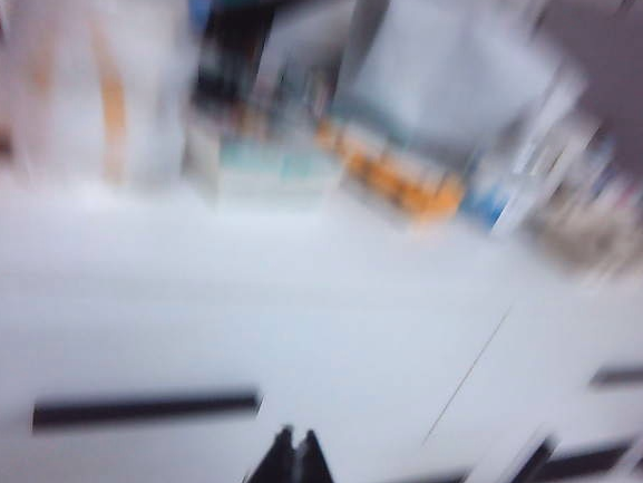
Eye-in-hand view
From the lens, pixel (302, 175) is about 428 millimeters away.
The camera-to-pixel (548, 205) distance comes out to 572 millimeters.
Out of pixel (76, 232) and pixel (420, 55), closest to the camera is pixel (76, 232).
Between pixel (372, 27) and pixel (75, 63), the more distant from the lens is pixel (372, 27).
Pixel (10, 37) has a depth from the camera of 297 millimeters.
